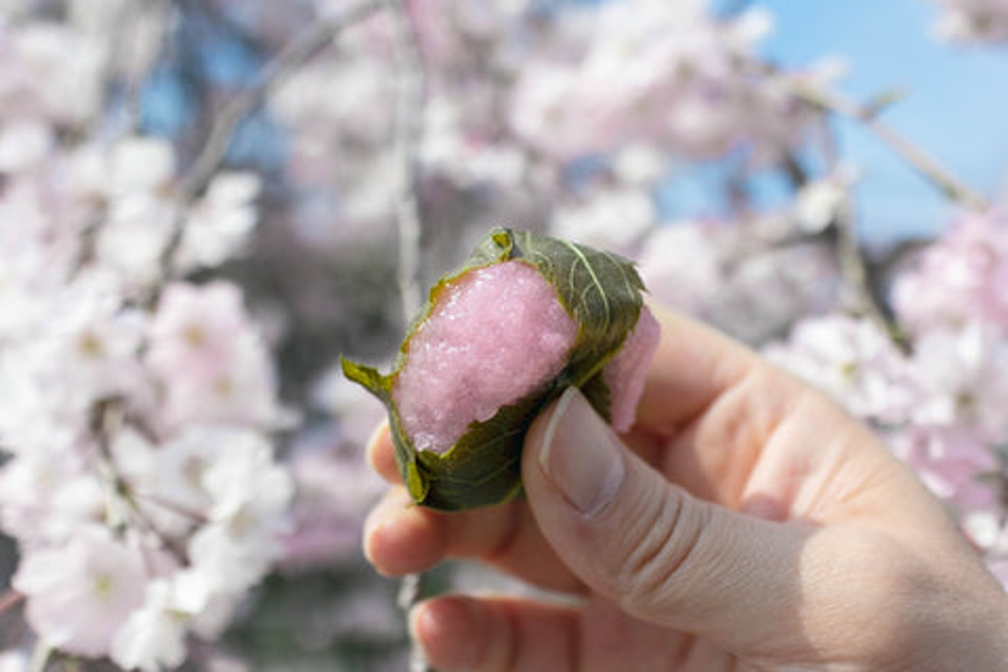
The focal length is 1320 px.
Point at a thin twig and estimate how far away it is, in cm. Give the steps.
Location: (893, 143)
Opposite edges: (794, 85), (985, 206)
Span in the image = √((985 − 794)² + (206 − 85)²) = 226 px
Real span ≈ 7.4 cm
Distance from the camera = focal length × real span ÷ span in the image = 1320 × 7.4 ÷ 226 = 43.2 cm
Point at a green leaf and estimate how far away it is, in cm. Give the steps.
Location: (507, 429)
Opposite edges: (414, 500), (607, 253)
Span in the image = √((607 − 414)² + (500 − 253)²) = 313 px
Real span ≈ 5.8 cm
Distance from the camera = focal length × real span ÷ span in the image = 1320 × 5.8 ÷ 313 = 24.5 cm
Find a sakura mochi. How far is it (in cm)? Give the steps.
Location: (511, 360)
Opposite edges: (397, 460), (624, 259)
Span in the image = √((624 − 397)² + (460 − 259)²) = 303 px
Real span ≈ 5.6 cm
Distance from the camera = focal length × real span ÷ span in the image = 1320 × 5.6 ÷ 303 = 24.4 cm
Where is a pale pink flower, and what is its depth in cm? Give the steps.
Location: (849, 366)
Opposite edges: (792, 334), (914, 402)
Span in the image = √((914 − 792)² + (402 − 334)²) = 140 px
Real span ≈ 4.2 cm
Distance from the camera = focal length × real span ÷ span in the image = 1320 × 4.2 ÷ 140 = 39.6 cm
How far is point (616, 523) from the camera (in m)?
0.262
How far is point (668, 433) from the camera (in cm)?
35.1
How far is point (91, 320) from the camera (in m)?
0.369
